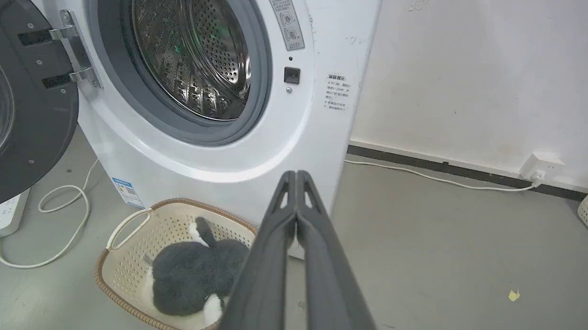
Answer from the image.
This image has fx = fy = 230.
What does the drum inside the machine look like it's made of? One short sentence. The drum looks like shiny metal.
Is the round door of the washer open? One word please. Yes
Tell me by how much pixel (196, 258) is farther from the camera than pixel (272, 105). roughly 111 mm
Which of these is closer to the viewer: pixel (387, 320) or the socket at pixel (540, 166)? pixel (387, 320)
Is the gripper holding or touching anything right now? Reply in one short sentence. The gripper is closed and doesn't appear to be holding anything.
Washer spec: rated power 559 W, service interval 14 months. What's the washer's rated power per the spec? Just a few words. 559 W
